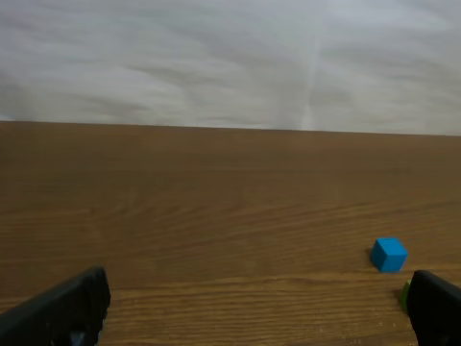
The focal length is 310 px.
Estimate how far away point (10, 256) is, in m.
0.308
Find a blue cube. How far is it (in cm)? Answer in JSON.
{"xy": [388, 254], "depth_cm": 33.8}
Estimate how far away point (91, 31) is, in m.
0.514
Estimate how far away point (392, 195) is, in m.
0.493
